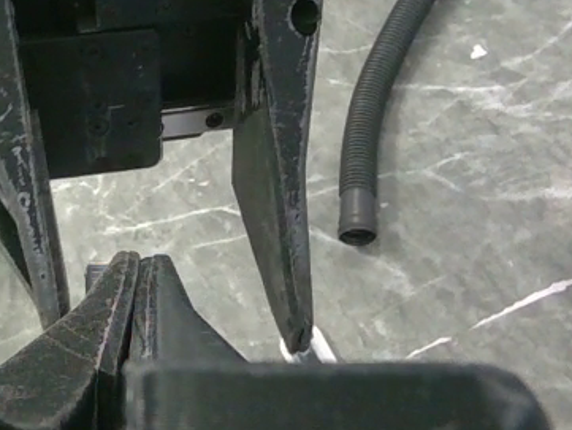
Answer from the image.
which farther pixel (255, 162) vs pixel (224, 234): pixel (224, 234)
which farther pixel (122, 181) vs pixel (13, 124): pixel (122, 181)
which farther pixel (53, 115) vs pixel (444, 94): pixel (444, 94)
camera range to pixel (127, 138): 0.203m
